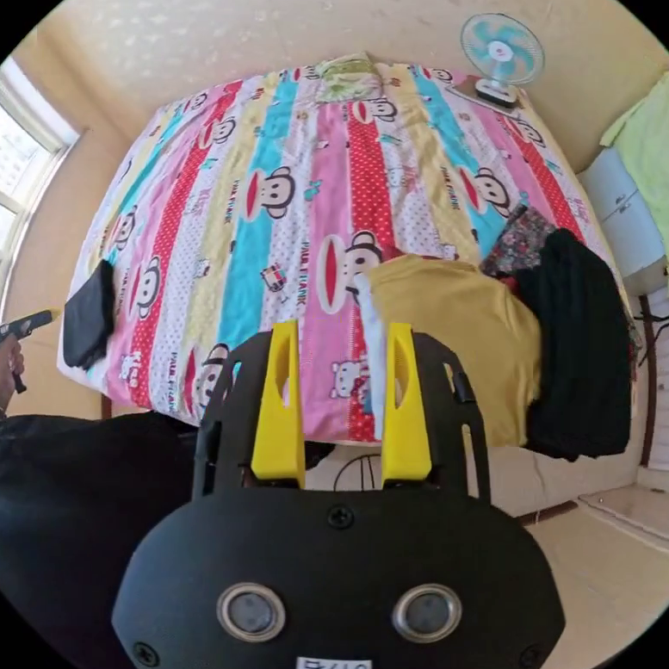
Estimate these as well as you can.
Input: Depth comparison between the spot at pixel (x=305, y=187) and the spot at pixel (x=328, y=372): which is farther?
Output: The spot at pixel (x=305, y=187).
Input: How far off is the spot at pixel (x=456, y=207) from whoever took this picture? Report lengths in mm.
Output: 555 mm.
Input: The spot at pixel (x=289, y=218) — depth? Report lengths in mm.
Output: 588 mm.
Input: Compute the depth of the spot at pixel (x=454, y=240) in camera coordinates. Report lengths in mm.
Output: 536 mm.
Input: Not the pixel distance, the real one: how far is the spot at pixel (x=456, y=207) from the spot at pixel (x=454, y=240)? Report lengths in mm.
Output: 115 mm.
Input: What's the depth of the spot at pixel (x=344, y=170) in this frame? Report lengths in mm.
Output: 603 mm.
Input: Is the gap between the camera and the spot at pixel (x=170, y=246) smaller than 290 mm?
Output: No.
